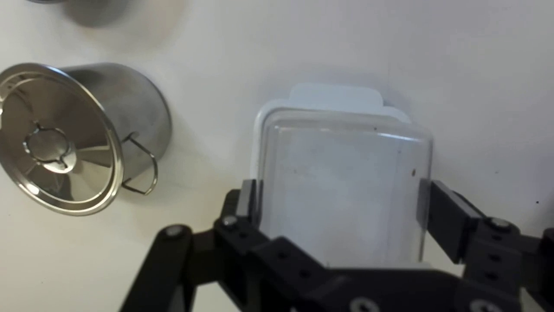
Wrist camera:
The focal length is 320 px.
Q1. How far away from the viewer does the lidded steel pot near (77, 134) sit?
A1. Roughly 0.198 m.

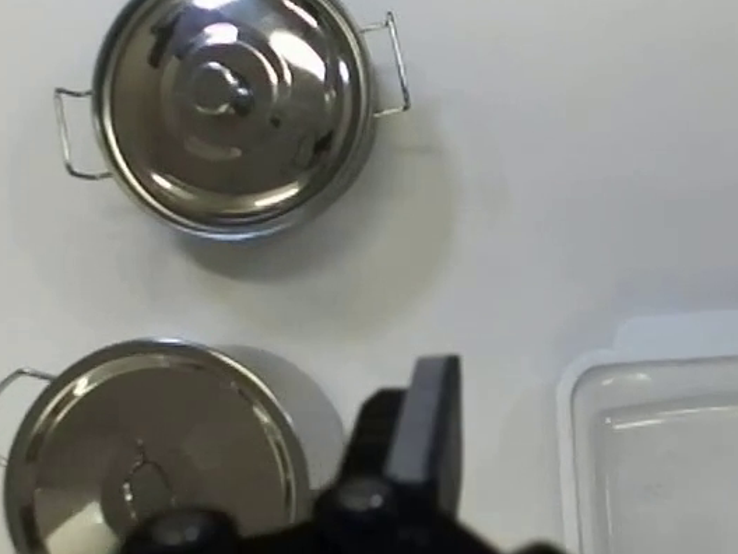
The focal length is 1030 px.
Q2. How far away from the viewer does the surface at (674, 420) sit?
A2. Roughly 0.372 m.

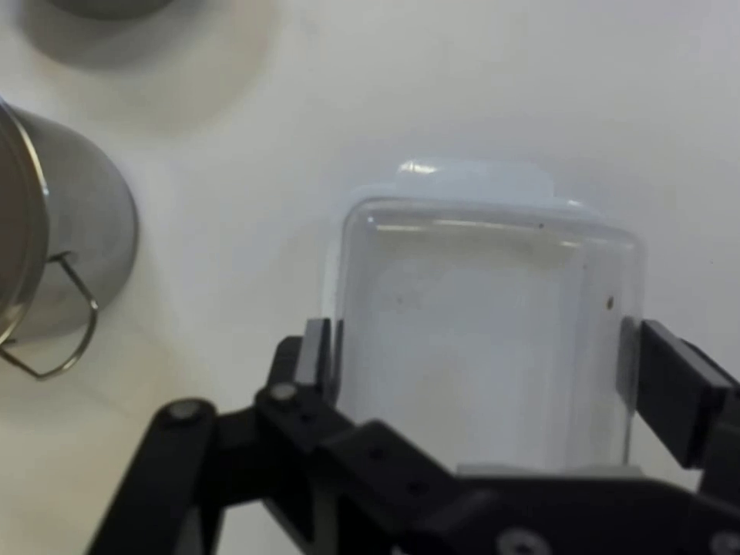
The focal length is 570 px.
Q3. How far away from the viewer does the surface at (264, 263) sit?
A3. Roughly 0.240 m.

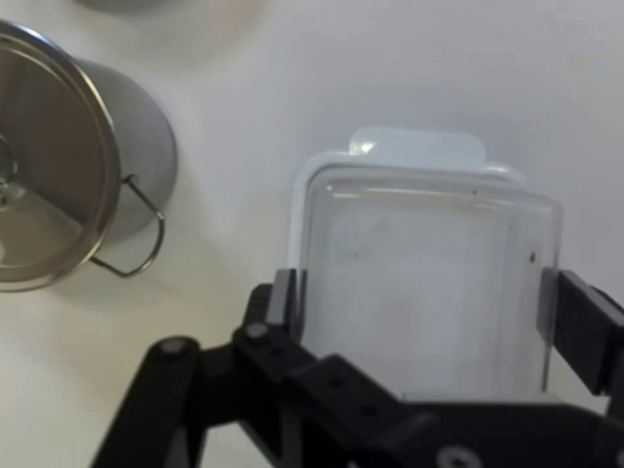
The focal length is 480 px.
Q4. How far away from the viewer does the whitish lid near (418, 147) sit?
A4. Roughly 0.229 m.

